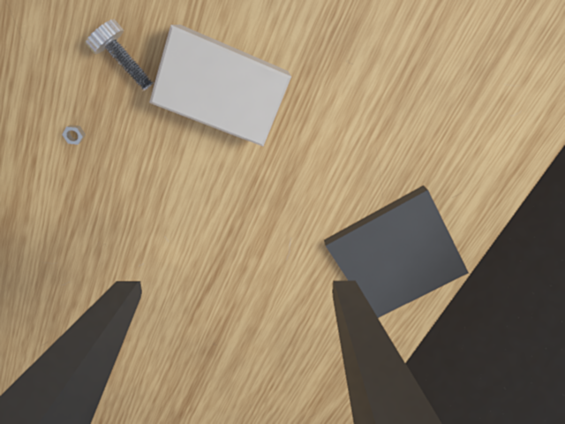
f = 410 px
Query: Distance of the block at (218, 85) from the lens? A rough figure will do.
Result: 8 inches
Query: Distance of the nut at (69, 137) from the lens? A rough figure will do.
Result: 9 inches
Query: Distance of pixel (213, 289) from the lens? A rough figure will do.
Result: 11 inches
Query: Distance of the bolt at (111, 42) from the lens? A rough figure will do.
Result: 8 inches
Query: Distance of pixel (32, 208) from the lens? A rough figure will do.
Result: 10 inches
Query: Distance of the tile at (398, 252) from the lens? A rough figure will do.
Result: 11 inches
